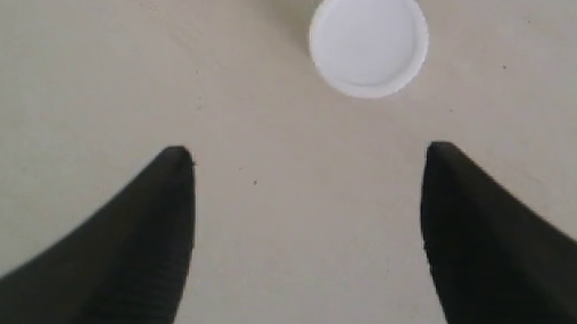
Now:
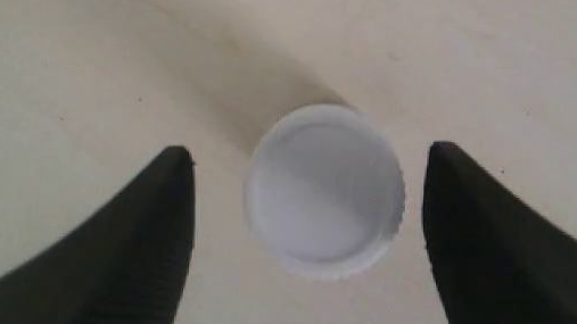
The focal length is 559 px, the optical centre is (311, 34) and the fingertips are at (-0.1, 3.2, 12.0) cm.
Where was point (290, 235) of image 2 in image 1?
[340, 67]
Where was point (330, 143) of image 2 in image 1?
[372, 4]
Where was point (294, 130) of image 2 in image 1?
out of view
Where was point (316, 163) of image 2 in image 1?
[361, 18]
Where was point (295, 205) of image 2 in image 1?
[344, 46]
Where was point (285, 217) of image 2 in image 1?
[337, 55]
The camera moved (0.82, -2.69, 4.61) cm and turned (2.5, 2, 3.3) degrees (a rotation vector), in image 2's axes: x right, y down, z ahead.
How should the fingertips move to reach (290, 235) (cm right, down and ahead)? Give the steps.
Same point in image 1: (340, 67)
Lens distortion: small
Corrected for the turn = (340, 67) rotated by (-2.5, -2, -3.3) degrees = (323, 90)
Parallax in y = 90 - 235 = -145 px
Pixels from centre = 90 - 34 = 56 px
Depth = (focal length * move down - pixels from centre * move ahead) / parallax = (559 * (-2.69) - 56 * 4.61) / (-145) = (-1503.71 - 258.16) / (-145) = -1761.87 / (-145) = 12.2 cm
Right of the camera = (x - centre x) * depth / focal length = (290 - 311) * 12.2 / 559 = -0.5 cm
Down from the camera = (y - centre y) * depth / focal length = (235 - 34) * 12.2 / 559 = 4.4 cm
From the fingertips = (right, down, depth) - fingertips = (-0.5, 4.4, 12.2) - (-0.1, 3.2, 12.0) = (-0.4, 1.2, 0.2) cm
Is that point where the fingertips would close? maybe
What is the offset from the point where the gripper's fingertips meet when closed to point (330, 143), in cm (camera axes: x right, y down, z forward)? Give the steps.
Same point in image 1: (372, 4)
Lens distortion: small
Corrected for the turn = (372, 4) rotated by (-2.5, -2, -3.3) degrees = (351, 26)
Parallax in y = 26 - 143 = -117 px
Pixels from centre = 26 - 34 = -8 px
Depth = (focal length * move down - pixels from centre * move ahead) / parallax = (559 * (-2.69) - (-8) * 4.61) / (-117) = (-1503.71 - (-36.88)) / (-117) = -1466.83 / (-117) = 12.5 cm
Right of the camera = (x - centre x) * depth / focal length = (330 - 311) * 12.5 / 559 = 0.4 cm
Down from the camera = (y - centre y) * depth / focal length = (143 - 34) * 12.5 / 559 = 2.4 cm
From the fingertips = (right, down, depth) - fingertips = (0.4, 2.4, 12.5) - (-0.1, 3.2, 12.0) = (0.5, -0.8, 0.5) cm
Is that point where the fingertips would close? maybe
